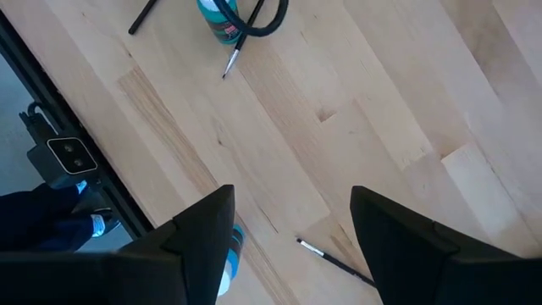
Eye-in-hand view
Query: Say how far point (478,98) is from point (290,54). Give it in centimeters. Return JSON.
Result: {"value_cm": 22.5}
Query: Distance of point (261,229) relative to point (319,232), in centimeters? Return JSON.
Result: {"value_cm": 7.0}
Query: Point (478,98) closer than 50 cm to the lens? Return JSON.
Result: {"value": true}
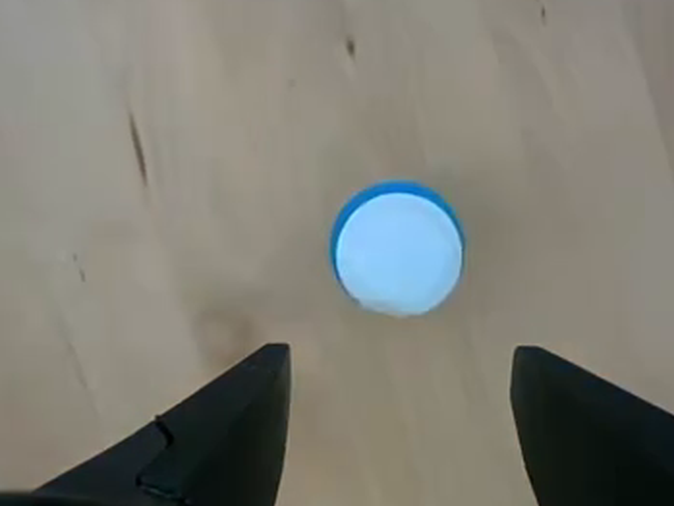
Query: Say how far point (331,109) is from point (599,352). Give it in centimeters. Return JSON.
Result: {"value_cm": 13.4}
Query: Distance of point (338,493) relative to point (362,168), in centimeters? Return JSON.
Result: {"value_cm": 12.5}
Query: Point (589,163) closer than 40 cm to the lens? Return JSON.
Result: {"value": true}
